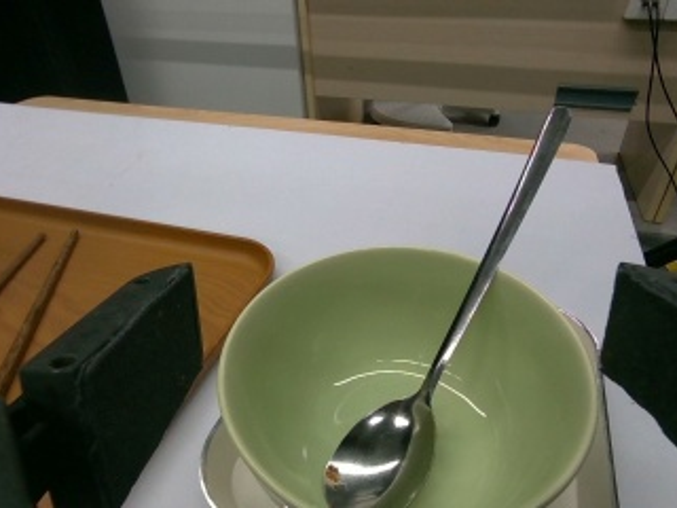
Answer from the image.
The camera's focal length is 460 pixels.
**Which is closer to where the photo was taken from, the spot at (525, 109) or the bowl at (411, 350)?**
the bowl at (411, 350)

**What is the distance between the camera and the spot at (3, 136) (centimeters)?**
52.5 centimeters

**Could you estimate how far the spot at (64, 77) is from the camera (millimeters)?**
1408 millimeters

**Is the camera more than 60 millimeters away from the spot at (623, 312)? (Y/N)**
Y

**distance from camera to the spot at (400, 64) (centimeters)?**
139.1 centimeters

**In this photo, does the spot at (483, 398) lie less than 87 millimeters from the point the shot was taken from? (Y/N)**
N

